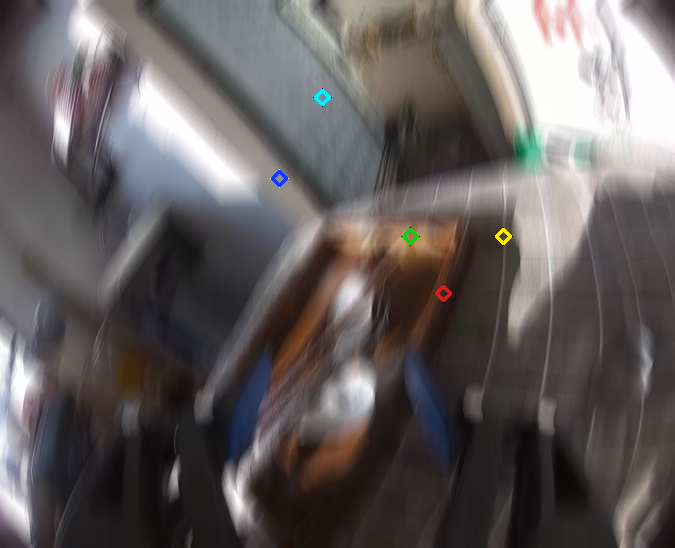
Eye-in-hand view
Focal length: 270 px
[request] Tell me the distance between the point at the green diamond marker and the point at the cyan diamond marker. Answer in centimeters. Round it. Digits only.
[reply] 111
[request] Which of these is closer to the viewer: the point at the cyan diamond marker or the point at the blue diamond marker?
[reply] point at the blue diamond marker
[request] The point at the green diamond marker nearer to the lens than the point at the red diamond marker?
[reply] no
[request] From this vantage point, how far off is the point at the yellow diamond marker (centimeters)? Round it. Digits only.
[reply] 19
